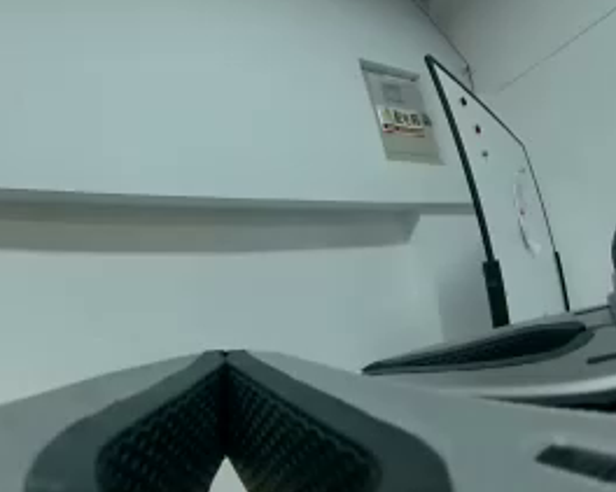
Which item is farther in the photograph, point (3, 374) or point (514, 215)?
point (514, 215)

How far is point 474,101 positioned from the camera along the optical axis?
1166 millimetres

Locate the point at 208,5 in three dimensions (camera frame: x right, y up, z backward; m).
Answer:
(-0.389, 1.039, -1.257)

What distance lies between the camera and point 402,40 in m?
1.960

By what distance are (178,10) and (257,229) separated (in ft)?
3.199

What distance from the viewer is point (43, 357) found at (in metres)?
0.867

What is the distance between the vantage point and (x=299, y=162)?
1310 mm

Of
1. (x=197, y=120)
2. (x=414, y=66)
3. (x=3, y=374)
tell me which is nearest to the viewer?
(x=3, y=374)

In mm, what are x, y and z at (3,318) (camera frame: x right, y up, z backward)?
(-885, -261, -814)

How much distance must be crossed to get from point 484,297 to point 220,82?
1624 mm

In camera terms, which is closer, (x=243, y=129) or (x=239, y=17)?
(x=243, y=129)

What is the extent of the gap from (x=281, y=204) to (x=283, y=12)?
0.993 meters

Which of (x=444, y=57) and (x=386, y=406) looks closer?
(x=386, y=406)

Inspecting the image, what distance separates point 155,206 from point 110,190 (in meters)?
0.206

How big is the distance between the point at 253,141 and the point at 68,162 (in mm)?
640

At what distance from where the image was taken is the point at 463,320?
1.694m

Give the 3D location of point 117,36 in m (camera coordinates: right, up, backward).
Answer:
(-0.671, 0.765, -1.006)

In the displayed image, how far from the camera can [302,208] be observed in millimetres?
1464

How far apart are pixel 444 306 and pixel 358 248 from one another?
0.488 meters

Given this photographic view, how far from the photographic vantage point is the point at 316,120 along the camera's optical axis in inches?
55.38

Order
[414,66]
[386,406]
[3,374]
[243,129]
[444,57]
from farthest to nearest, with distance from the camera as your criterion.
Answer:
[444,57]
[414,66]
[243,129]
[3,374]
[386,406]

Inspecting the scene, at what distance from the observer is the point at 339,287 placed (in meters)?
1.487

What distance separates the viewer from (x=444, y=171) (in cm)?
179.1
